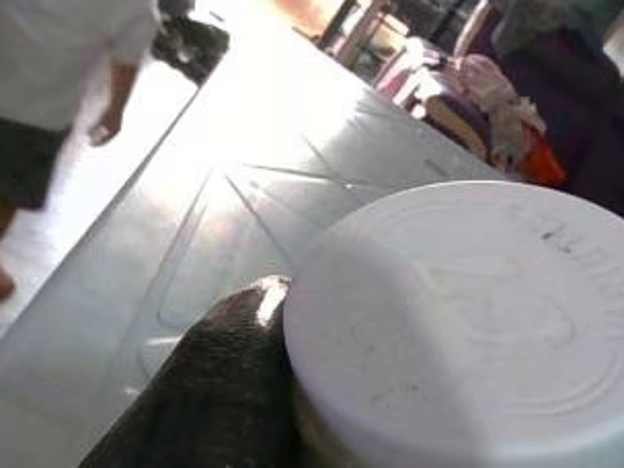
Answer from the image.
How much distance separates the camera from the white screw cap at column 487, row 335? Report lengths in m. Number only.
0.068
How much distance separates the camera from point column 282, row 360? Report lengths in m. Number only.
0.071
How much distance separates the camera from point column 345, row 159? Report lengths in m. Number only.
0.569
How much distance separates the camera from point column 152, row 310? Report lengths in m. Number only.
0.300
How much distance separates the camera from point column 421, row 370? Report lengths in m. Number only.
0.066
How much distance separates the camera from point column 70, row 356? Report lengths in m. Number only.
0.258
